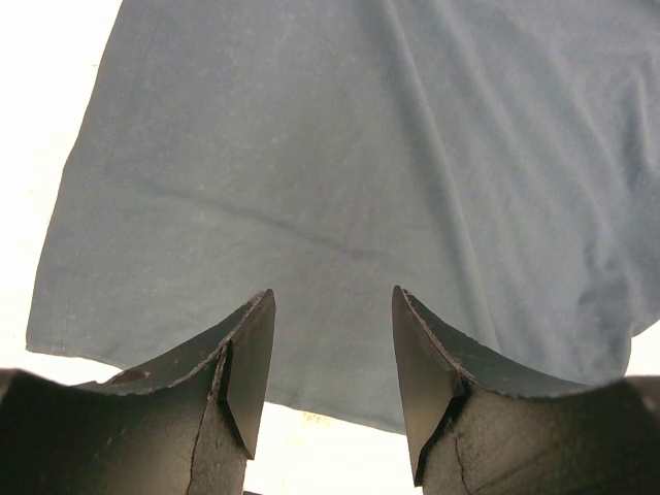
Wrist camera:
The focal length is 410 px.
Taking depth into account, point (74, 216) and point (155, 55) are 12 centimeters apart.
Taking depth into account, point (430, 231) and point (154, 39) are 24 centimeters apart.
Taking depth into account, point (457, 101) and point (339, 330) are 21 centimeters apart.
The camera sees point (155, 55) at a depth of 26 centimeters.
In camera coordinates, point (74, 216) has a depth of 26 centimeters.
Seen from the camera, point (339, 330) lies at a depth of 32 centimeters.
